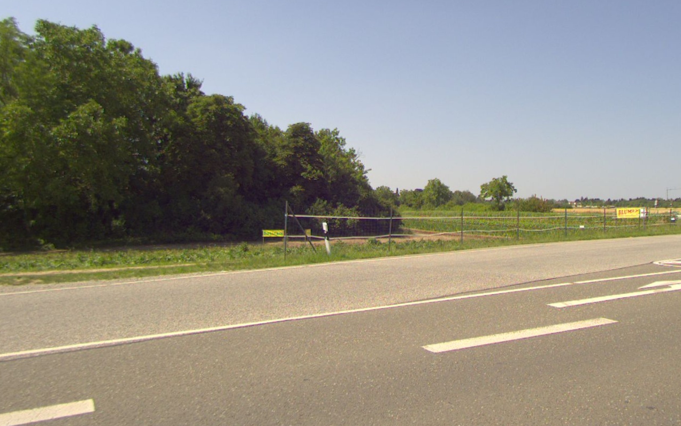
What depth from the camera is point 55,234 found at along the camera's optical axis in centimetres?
3933

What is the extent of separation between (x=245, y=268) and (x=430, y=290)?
5042mm

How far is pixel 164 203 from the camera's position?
1718 inches

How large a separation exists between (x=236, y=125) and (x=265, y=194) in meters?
9.35

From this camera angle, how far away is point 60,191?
34.4 m

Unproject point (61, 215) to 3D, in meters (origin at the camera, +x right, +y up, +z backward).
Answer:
(-20.37, -0.11, -40.33)

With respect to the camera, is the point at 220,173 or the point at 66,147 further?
the point at 220,173

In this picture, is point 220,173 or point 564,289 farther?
point 220,173

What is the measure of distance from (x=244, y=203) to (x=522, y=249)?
32.2 m

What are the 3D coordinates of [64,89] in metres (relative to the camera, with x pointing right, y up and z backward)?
(-18.21, 7.90, -36.08)

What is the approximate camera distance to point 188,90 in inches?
2069

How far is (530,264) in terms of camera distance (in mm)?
11474

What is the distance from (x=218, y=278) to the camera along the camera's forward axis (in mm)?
10310

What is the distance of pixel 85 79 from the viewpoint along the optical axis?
116 ft

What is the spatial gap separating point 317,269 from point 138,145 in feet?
120

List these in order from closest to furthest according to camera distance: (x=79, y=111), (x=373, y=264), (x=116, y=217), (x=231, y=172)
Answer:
(x=373, y=264)
(x=79, y=111)
(x=116, y=217)
(x=231, y=172)

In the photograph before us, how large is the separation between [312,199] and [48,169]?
2076 centimetres

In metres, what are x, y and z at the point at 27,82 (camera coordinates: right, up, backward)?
(-20.12, 8.09, -35.33)

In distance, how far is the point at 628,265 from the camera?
11132 mm

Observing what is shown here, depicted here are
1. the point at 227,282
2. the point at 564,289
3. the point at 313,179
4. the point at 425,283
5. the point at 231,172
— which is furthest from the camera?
the point at 313,179

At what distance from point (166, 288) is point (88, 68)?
36.3m

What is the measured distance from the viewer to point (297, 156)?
165 feet

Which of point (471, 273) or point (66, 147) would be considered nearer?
point (471, 273)
